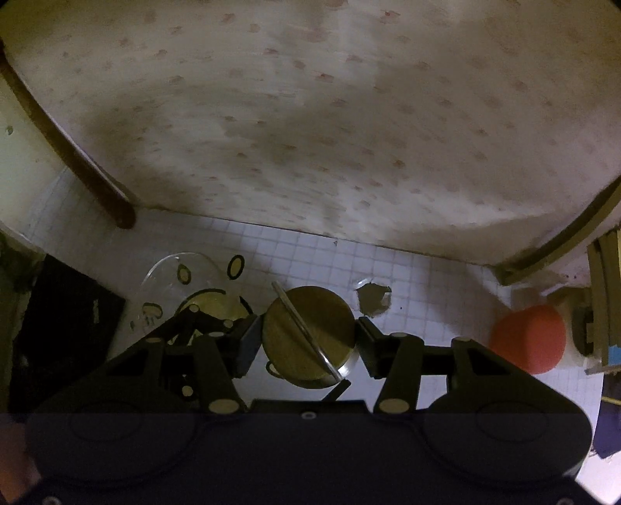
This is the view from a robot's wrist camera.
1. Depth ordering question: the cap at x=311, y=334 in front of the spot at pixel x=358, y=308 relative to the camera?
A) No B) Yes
B) Yes
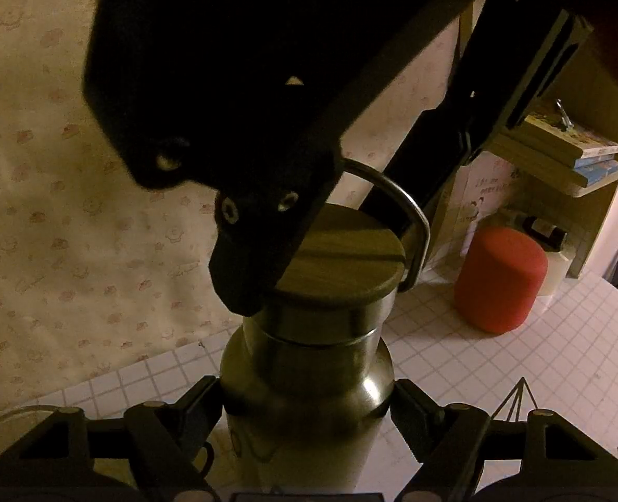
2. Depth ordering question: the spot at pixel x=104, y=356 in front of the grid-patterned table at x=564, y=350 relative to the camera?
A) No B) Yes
B) Yes
